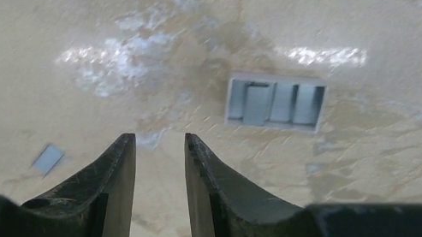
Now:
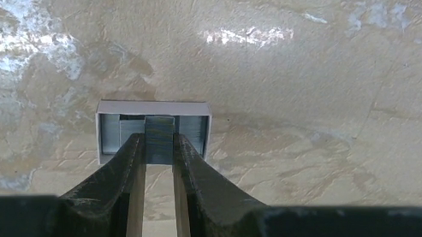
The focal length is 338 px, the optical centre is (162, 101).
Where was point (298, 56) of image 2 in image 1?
[409, 40]
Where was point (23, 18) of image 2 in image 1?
[179, 0]
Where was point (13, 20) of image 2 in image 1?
[171, 2]
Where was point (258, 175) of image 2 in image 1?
[361, 151]
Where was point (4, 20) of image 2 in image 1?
[165, 2]
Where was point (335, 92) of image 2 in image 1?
out of view
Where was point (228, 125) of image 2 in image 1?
[337, 100]
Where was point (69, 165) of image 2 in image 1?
[194, 128]
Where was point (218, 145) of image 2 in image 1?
[326, 119]
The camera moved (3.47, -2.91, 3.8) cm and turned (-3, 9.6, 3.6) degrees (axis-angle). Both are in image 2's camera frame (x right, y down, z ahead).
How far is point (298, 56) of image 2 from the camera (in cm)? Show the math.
Match in image 1: (409, 40)
Lens distortion: small
Corrected for the turn = (409, 40) rotated by (3, -9.6, -3.6) degrees = (329, 16)
Disparity in y = 16 - 56 = -40 px
Pixels from centre = 16 - 101 = -85 px
Depth = (focal length * move down - pixels from centre * move ahead) / disparity = (338 * (-2.91) - (-85) * 3.8) / (-40) = (-983.58 - (-323)) / (-40) = -660.58 / (-40) = 16.5 cm
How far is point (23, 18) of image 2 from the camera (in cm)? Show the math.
Match in image 1: (179, 0)
Lens distortion: small
Corrected for the turn = (179, 0) rotated by (3, -9.6, -3.6) degrees = (115, -20)
Disparity in x = 115 - 23 = 92 px
Pixels from centre = 115 - 162 = -47 px
Depth = (focal length * move right - pixels from centre * move ahead) / disparity = (338 * 3.47 - (-47) * 3.8) / 92 = (1172.86 - (-178.6)) / 92 = 1351.46 / 92 = 14.7 cm
